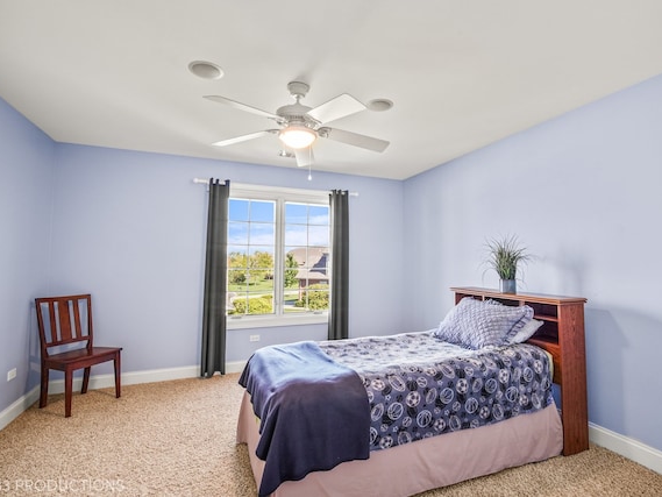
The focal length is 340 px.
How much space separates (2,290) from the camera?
2885 mm

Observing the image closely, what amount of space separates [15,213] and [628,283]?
4872 mm

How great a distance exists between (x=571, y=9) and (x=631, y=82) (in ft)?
3.60

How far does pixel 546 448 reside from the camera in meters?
2.32

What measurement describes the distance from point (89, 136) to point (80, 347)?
86.0 inches

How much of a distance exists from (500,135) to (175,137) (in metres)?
3.24

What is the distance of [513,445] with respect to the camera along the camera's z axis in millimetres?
2233

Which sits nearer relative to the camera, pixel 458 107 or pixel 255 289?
pixel 458 107

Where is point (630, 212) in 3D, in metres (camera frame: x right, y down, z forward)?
(2.12, -0.26, 2.37)

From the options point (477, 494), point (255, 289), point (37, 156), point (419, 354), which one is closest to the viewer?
point (477, 494)

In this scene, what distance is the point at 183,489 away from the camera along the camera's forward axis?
2.10 m

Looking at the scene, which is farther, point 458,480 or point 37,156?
point 37,156

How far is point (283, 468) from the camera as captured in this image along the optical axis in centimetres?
170

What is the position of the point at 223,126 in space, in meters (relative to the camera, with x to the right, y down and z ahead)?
(-0.97, -1.12, 3.18)

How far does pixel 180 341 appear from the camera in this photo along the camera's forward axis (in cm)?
406

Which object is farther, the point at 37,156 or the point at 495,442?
the point at 37,156

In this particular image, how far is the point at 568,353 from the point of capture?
7.92 ft

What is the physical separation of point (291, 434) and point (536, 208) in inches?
109

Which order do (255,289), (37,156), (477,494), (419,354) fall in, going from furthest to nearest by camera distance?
1. (255,289)
2. (37,156)
3. (419,354)
4. (477,494)

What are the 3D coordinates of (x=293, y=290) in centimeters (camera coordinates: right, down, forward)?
(-49, 56, 462)

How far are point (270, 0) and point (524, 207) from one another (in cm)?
272

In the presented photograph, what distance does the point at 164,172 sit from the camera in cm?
407

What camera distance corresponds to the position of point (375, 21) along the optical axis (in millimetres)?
1787
